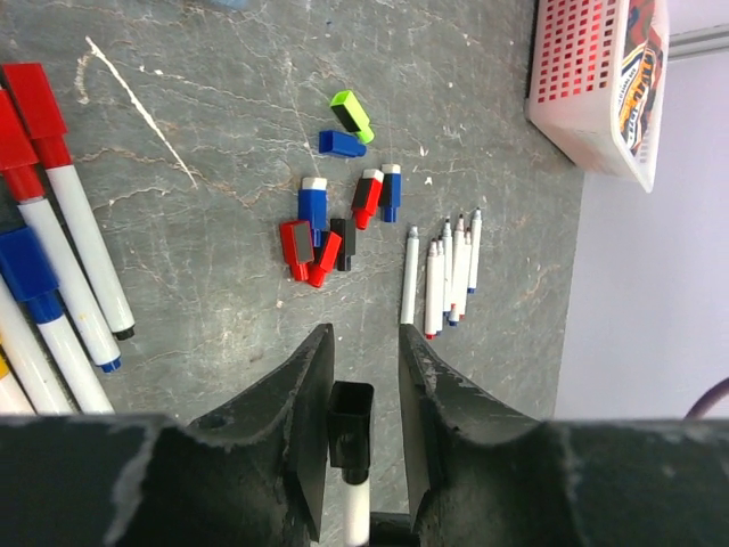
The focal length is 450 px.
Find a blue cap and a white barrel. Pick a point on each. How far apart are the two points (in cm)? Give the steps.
Blue cap: at (26, 270), depth ≈ 15.0 cm
White barrel: at (82, 307), depth ≈ 16.8 cm
Difference in the image plane ≈ 1.6 cm
Depth difference = 16.8 − 15.0 = 1.8 cm
Straight-line distance = √(difference in the image plane² + depth difference²) = √(1.6² + 1.8²) = 2.4 cm
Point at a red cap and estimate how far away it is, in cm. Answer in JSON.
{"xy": [26, 79], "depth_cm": 14.5}
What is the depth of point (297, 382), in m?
0.093
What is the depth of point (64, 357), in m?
0.164
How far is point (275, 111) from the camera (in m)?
0.240
